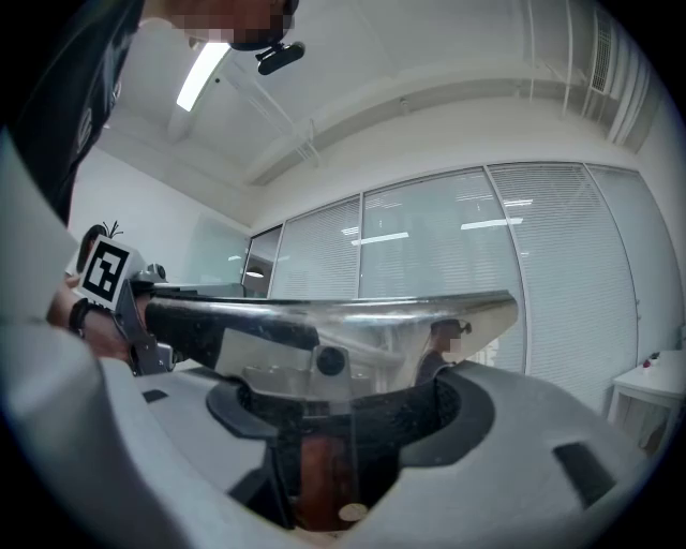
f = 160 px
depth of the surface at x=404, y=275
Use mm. I'd estimate 1117 millimetres.
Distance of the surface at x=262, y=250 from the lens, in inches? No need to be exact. Around 97 inches.
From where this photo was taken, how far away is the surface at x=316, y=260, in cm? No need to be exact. Approximately 163 centimetres.
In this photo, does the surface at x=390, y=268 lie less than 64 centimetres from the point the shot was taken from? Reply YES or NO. NO
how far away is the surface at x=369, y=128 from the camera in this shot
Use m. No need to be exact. Roughly 1.85 metres.
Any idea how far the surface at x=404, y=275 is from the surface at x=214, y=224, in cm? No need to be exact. My estimate is 301 centimetres.
